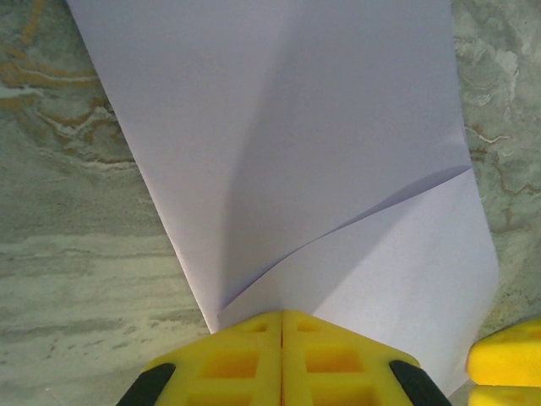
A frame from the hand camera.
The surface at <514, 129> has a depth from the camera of 12.2 centimetres.
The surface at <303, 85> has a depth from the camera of 8.2 centimetres.
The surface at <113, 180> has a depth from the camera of 6.8 centimetres.
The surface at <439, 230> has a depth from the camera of 11.4 centimetres.
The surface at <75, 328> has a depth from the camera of 7.1 centimetres.
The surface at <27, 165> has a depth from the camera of 6.2 centimetres.
